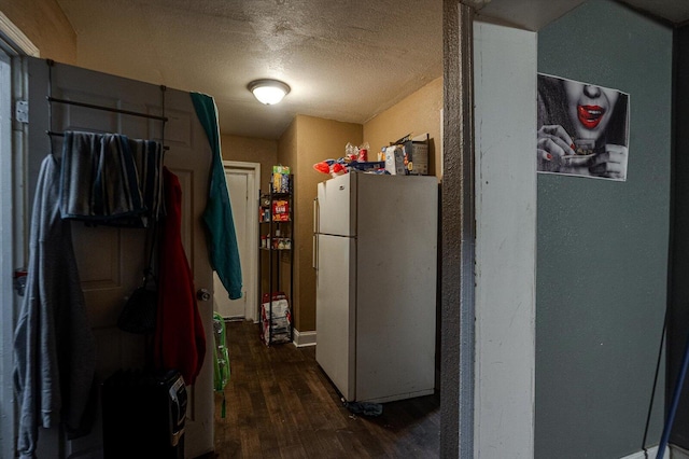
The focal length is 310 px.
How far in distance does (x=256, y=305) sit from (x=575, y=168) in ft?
13.0

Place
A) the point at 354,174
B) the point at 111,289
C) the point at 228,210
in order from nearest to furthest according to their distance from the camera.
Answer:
the point at 111,289 < the point at 228,210 < the point at 354,174

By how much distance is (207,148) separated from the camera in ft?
5.70

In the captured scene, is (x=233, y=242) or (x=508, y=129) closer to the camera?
(x=508, y=129)

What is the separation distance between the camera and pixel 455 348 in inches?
38.5

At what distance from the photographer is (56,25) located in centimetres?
169

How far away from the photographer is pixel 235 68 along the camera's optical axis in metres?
2.45

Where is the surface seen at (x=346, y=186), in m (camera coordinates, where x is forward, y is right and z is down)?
(2.28, 0.01, -0.31)

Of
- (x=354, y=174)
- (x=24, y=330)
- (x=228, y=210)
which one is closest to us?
(x=24, y=330)

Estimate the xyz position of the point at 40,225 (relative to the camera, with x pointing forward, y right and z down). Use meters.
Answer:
(1.28, -1.24, -0.02)

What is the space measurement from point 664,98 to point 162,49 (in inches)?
114

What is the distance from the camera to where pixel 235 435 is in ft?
6.34

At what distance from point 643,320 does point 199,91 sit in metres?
3.45

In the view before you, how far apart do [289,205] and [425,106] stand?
5.83ft

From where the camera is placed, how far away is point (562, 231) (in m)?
1.20

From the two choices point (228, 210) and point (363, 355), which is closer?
point (228, 210)

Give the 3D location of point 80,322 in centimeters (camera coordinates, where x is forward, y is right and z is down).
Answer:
(133, -112, 40)

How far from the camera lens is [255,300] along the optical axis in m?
4.29

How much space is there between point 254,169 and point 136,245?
2956mm

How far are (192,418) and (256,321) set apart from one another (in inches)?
105

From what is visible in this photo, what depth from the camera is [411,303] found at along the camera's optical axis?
2344 mm

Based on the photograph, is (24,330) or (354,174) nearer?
(24,330)

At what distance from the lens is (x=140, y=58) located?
89.9 inches
